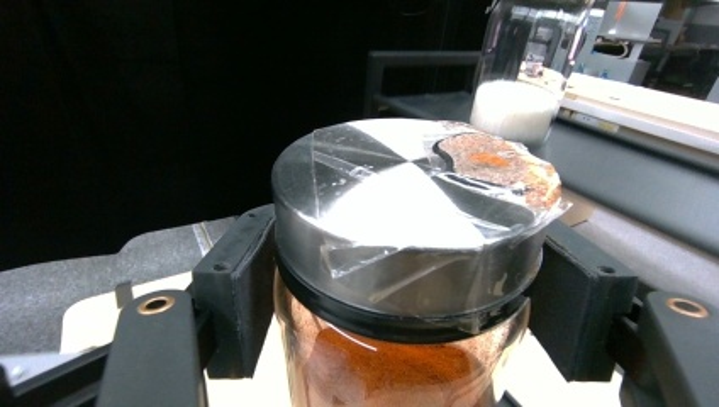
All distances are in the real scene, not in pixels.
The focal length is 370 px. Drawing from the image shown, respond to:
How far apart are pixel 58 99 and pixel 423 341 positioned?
4.618 feet

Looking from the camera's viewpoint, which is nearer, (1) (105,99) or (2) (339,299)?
(2) (339,299)

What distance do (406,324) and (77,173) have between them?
147.8 centimetres

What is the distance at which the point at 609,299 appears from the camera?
0.242ft

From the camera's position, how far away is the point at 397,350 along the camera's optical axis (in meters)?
0.071

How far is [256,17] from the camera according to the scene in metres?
1.204

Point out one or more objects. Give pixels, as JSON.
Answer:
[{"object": "orange jar", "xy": [407, 280]}, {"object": "white jar", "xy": [521, 83]}, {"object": "grey metal lid", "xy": [407, 221]}]

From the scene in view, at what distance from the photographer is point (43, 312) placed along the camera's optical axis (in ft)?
3.929

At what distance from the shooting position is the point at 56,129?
3.688 feet

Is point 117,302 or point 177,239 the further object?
point 177,239

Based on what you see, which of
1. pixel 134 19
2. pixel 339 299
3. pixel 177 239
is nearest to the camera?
pixel 339 299

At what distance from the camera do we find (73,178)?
1.209 metres

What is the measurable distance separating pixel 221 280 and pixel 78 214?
1.517 metres

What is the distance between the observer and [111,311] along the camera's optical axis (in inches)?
18.40

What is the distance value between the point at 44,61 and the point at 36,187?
15.86 inches

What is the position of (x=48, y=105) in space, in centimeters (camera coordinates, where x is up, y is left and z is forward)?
(29.0, 92.3, 108.8)

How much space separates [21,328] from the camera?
3.761 feet

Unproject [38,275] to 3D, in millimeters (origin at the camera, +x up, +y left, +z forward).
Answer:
(-263, 1169, 1333)
